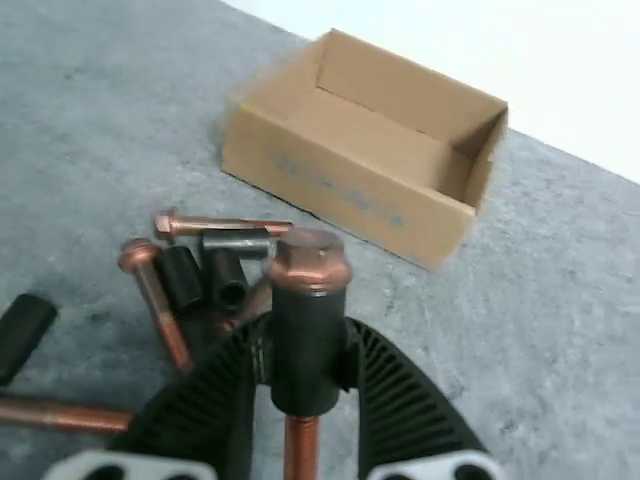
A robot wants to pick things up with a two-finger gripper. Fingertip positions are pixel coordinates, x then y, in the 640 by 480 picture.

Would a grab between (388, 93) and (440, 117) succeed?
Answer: No

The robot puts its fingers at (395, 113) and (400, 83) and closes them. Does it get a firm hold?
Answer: Yes

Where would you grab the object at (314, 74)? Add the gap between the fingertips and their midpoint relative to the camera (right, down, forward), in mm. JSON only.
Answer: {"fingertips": [[455, 161], [509, 166]], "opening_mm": 45, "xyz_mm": [109, -55, 326]}

